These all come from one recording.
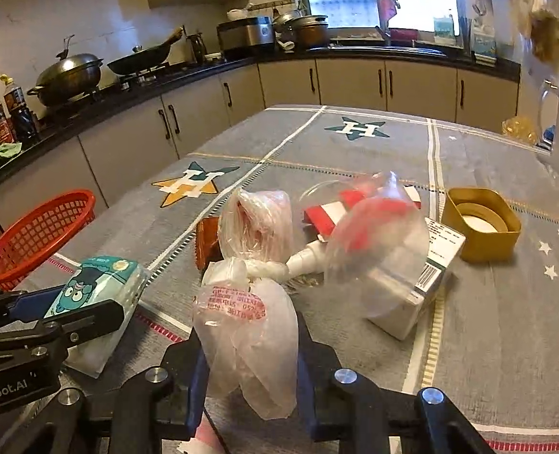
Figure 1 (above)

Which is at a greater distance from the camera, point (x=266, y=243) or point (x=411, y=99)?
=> Point (x=411, y=99).
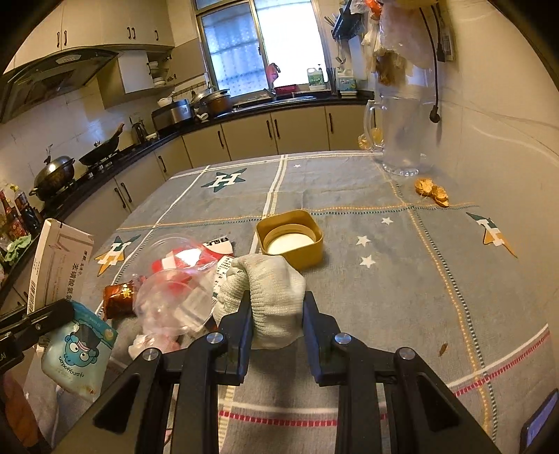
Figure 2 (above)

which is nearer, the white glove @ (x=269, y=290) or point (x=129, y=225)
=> The white glove @ (x=269, y=290).
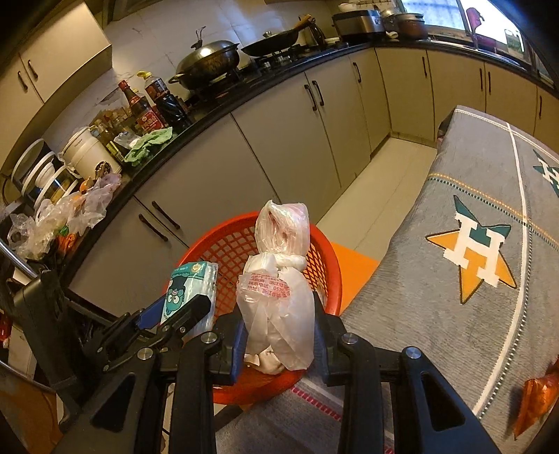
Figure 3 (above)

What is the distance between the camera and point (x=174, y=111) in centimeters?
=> ~62.4 cm.
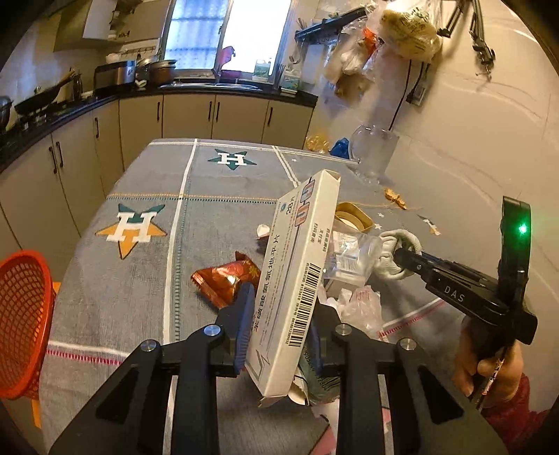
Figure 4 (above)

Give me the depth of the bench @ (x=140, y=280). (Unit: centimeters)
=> ~18.1 cm.
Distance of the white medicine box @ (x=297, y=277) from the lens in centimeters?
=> ~8.3 cm.
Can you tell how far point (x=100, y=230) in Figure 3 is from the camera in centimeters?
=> ~45.8 cm.
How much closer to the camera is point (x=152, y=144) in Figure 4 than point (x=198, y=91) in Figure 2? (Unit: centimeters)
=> 116.9 cm.
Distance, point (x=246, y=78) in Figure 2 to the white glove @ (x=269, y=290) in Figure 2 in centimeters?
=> ~224.6 cm.
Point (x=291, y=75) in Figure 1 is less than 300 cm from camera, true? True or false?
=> True.
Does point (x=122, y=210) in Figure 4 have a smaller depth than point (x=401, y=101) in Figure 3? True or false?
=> True.
